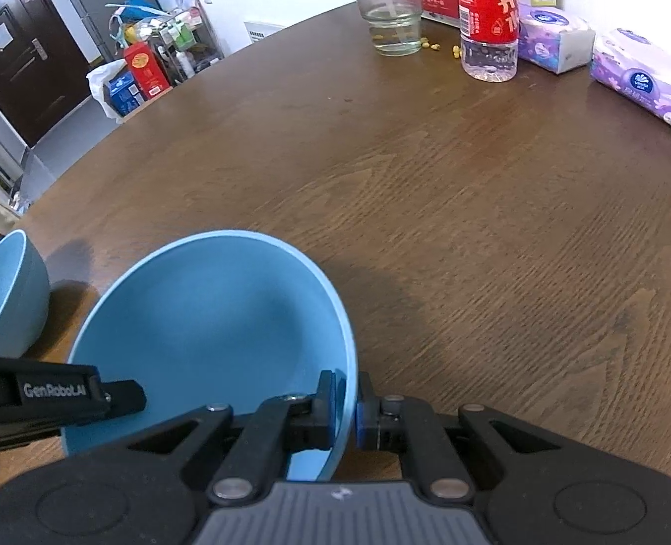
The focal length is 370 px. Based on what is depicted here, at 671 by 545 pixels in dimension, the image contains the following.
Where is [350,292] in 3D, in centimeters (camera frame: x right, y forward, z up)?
(0.9, 23.2, -1.2)

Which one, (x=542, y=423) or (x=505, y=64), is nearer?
(x=542, y=423)

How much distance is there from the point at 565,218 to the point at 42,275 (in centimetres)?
45.3

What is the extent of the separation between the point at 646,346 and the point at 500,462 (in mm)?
191

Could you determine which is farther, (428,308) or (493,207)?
(493,207)

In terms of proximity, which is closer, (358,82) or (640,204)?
(640,204)

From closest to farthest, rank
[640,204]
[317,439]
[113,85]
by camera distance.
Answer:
[317,439]
[640,204]
[113,85]

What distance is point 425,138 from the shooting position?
0.298 m

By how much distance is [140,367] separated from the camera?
0.165 m

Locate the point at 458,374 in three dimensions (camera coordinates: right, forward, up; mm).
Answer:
(67, 188, -55)

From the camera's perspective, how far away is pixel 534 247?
21.9 centimetres

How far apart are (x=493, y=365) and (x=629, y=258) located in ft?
0.436

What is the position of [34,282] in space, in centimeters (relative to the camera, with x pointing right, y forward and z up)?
(-27.9, 25.7, -0.4)

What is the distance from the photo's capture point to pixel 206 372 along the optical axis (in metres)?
0.182

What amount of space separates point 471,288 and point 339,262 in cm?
8.8

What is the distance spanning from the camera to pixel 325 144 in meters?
0.321

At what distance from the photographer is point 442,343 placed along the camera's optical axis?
7.88 inches

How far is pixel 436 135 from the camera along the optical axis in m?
0.298

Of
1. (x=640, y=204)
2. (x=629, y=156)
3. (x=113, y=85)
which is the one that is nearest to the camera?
(x=640, y=204)

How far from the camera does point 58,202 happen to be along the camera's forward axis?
0.427 metres

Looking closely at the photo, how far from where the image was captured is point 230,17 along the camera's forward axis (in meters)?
1.277

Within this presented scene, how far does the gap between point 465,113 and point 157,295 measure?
0.298 m

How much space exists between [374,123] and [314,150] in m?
0.062
